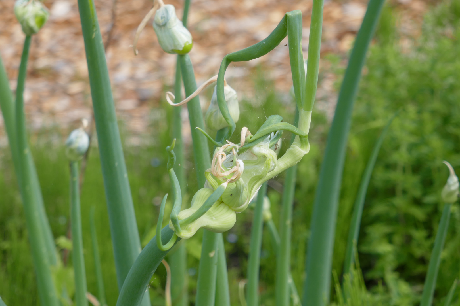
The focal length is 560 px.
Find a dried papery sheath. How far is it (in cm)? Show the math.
Pixel: (171, 31)
Edge pixels: (159, 8), (183, 53)
Size in pixels = sqrt((183 - 159)**2 + (53 - 8)**2) = 51 px
True size ~ 2.8 cm
Distance from the camera = focal length * true size / size in pixels = 560 * 2.8 / 51 = 30.7 cm
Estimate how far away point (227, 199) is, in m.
0.238
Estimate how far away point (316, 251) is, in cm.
42.7
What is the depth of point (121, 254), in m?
0.315
